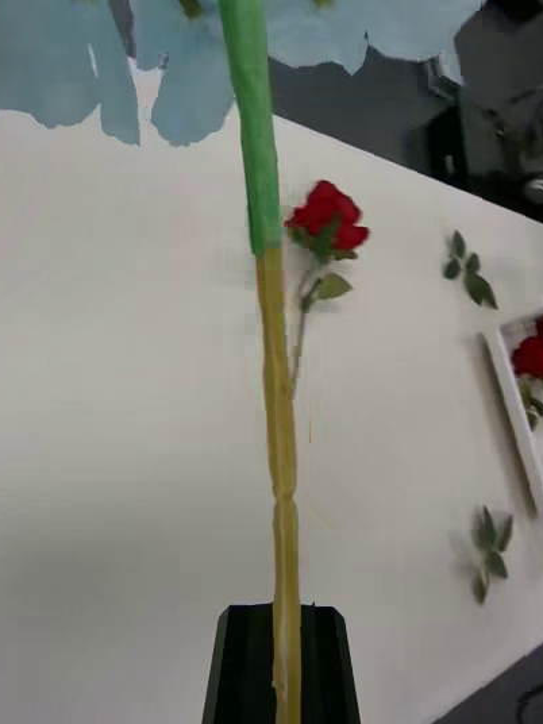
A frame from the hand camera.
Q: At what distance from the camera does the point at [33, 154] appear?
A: 44.6 cm
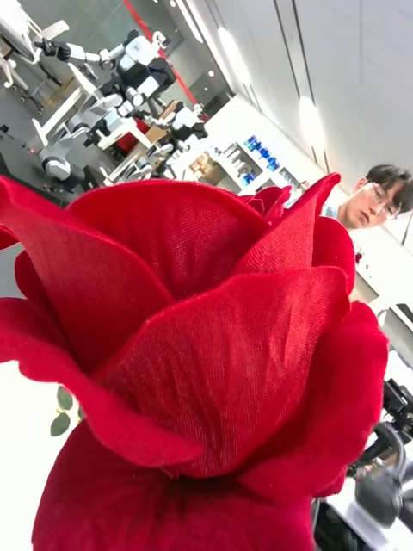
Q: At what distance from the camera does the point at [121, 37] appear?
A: 517.9 cm
